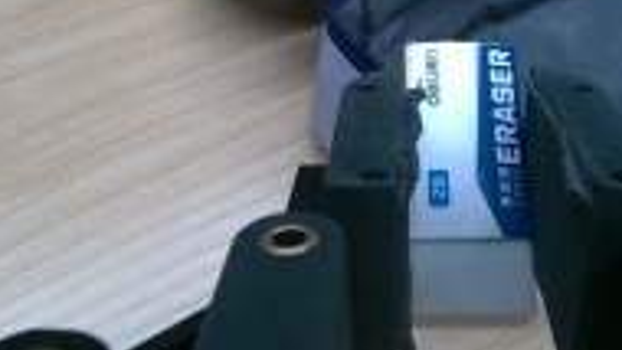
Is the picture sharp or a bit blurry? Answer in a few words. A bit blurry and low-resolution.
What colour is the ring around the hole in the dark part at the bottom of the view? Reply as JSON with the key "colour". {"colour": "gold"}
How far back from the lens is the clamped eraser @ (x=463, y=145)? That's 107 mm.
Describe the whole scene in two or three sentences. Dark gripper jaws are positioned on either side of an eraser in a printed sleeve. Below is a light surface with wood grain, and a dark bluish-grey item that looks like fabric lies at the top right.
